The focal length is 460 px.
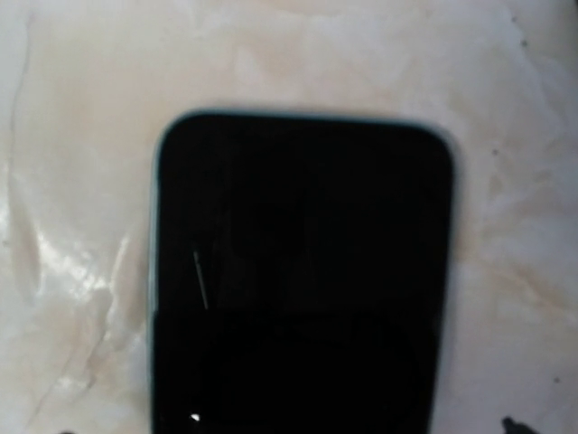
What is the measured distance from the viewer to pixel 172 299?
0.365 feet

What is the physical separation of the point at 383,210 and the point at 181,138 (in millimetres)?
50

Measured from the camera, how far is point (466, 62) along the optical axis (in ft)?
0.358

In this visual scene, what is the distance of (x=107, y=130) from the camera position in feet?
0.358

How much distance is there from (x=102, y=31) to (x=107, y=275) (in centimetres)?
6.2

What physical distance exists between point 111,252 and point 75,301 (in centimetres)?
1.7

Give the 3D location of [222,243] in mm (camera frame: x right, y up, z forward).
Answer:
(-15, -6, 108)

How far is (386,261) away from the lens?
0.109 meters

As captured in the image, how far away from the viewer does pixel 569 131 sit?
111 mm

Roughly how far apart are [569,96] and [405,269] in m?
0.065

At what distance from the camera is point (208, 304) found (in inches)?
4.36

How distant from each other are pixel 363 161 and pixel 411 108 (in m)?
0.019

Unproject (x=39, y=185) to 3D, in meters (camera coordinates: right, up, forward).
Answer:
(-0.063, 0.008, 0.110)

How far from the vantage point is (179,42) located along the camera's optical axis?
0.353 feet

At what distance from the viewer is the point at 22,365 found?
0.373 feet

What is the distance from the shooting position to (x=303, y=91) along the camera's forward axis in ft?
0.358

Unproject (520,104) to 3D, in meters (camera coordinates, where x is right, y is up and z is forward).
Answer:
(0.061, 0.029, 0.110)

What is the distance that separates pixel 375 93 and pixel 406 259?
0.134ft
